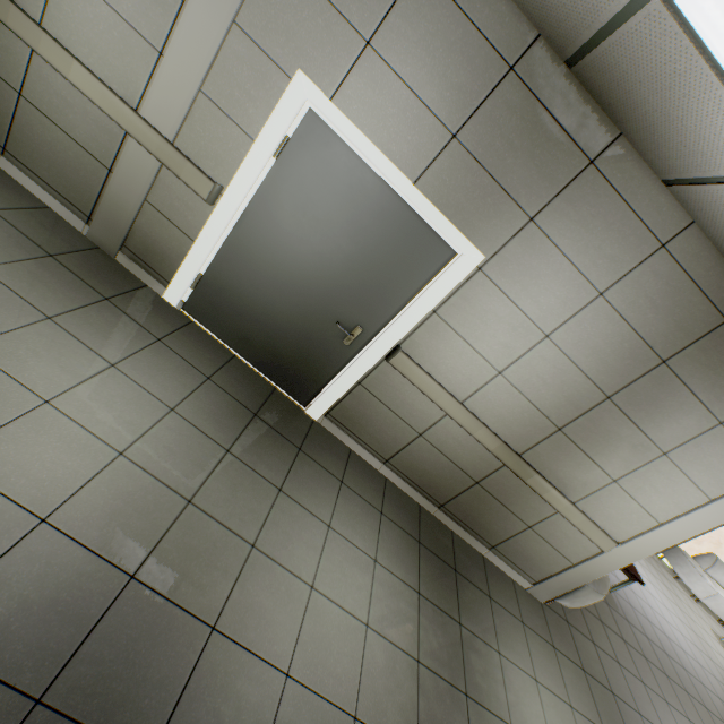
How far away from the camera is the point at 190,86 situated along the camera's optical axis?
2.62 m

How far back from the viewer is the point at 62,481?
1897mm

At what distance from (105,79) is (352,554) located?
4.08 m

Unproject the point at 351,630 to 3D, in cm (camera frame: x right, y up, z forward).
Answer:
(-7, -180, 243)

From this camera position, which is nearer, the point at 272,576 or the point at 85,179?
the point at 272,576

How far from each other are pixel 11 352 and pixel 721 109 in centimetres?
386

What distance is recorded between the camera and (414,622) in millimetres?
2832

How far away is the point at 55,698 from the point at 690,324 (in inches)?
170

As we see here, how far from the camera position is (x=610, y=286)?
278cm

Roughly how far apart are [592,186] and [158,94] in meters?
3.20

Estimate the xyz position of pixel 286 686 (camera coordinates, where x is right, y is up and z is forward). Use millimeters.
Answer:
(-408, -1758, 1964)

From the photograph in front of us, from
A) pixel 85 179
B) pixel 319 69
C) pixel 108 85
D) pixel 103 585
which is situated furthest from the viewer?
pixel 85 179

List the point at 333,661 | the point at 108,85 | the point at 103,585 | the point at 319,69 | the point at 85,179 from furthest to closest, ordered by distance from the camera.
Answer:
the point at 85,179 → the point at 108,85 → the point at 319,69 → the point at 333,661 → the point at 103,585

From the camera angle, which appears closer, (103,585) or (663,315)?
(103,585)

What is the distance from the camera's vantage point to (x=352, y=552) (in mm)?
2879

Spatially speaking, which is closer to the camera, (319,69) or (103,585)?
(103,585)

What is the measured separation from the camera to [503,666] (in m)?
3.17

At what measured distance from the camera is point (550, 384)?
3182mm

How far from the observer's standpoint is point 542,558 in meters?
4.04

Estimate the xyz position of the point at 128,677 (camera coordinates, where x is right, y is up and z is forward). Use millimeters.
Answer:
(-1022, -1378, 1583)

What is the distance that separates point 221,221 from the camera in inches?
118

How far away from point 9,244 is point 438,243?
3168 millimetres

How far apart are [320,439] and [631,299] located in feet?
9.46
